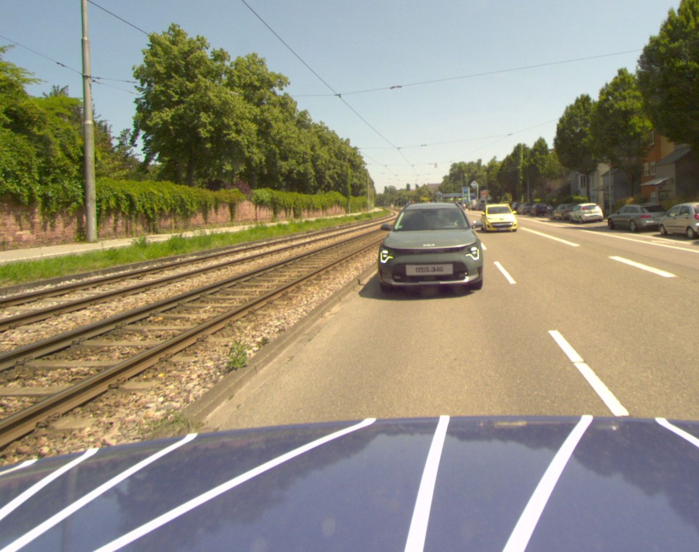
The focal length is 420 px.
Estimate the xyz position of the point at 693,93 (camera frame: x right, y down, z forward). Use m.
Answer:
(17.50, -9.07, 17.11)

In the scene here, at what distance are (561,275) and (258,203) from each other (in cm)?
3079

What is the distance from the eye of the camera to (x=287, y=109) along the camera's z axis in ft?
157

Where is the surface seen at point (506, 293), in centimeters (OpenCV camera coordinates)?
(288, 33, 736)

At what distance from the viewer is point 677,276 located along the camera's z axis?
7.43 metres

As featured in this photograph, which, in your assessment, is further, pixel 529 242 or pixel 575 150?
pixel 575 150

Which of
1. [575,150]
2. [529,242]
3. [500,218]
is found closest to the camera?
[529,242]

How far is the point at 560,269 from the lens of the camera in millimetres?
9119

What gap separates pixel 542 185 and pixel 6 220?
192 feet

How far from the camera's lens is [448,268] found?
21.4 ft

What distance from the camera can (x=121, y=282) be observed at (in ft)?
37.4

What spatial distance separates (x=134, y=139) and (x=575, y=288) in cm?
4340

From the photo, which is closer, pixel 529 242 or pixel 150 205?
pixel 529 242

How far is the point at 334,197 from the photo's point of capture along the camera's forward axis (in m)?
61.6

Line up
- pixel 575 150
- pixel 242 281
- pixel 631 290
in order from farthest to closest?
pixel 575 150
pixel 242 281
pixel 631 290

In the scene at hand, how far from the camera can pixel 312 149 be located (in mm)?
56432

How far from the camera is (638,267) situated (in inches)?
339

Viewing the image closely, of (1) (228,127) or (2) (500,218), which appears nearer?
(2) (500,218)

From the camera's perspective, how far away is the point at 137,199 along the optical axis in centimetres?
2229

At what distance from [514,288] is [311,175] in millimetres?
49365

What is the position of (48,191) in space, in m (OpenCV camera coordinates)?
(-10.57, -3.29, 18.01)

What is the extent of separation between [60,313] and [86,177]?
12309mm

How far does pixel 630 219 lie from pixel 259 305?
21.0 metres
